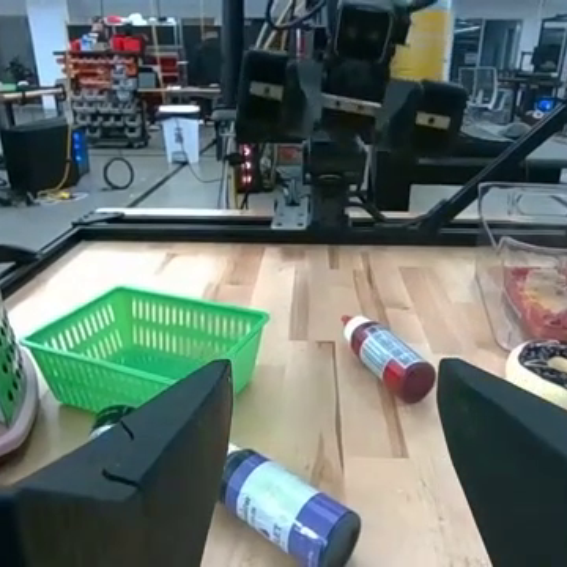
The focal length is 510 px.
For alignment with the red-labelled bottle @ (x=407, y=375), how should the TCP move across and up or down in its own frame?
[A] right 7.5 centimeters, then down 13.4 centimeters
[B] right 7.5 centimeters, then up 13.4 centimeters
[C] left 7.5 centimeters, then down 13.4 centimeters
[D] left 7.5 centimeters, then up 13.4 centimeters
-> A
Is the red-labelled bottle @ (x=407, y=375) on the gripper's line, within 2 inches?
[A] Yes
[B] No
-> B
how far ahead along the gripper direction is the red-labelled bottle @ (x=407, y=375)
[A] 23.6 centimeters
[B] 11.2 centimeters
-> A
